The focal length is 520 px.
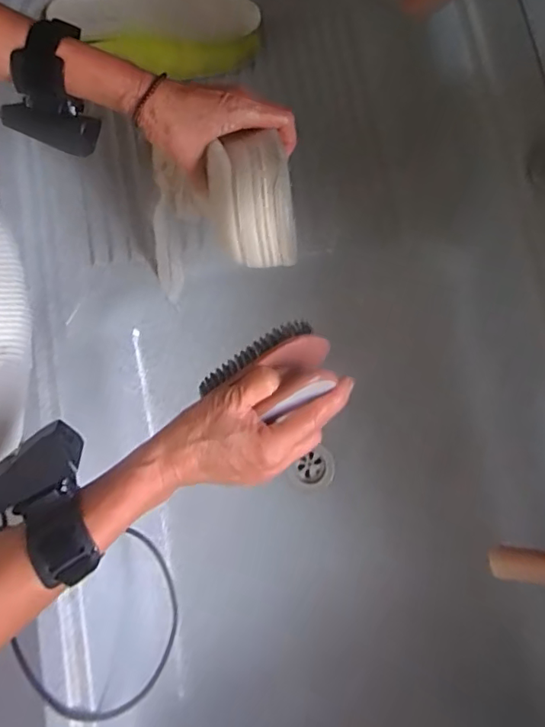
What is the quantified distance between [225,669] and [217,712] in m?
0.04

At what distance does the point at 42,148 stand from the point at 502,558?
1.881ft

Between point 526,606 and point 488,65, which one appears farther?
point 526,606

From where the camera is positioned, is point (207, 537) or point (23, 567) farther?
point (207, 537)

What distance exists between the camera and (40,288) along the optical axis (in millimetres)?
487

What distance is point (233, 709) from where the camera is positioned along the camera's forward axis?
635 mm

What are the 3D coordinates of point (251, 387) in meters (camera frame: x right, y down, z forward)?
(-0.017, 0.007, 0.373)

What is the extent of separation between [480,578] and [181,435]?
1.490ft

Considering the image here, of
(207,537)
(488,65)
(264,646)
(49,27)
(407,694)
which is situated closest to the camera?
(49,27)

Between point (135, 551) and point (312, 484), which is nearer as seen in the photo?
point (135, 551)

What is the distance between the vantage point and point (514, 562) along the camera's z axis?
50.5cm

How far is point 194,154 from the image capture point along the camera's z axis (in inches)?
14.24

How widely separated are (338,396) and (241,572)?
1.432ft

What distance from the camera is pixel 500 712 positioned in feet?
1.93

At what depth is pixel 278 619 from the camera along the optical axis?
70.4cm

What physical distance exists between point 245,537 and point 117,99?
600mm

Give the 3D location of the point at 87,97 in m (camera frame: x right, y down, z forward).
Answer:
(-0.138, -0.200, 0.339)

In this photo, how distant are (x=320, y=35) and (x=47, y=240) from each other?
388 mm

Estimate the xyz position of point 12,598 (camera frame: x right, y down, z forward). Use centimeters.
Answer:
(-15.8, 13.0, 34.1)

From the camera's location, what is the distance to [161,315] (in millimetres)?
639

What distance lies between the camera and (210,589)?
734mm

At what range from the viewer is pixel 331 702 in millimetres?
631

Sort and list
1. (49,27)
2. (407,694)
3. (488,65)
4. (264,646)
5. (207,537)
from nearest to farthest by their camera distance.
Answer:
(49,27) → (488,65) → (407,694) → (264,646) → (207,537)
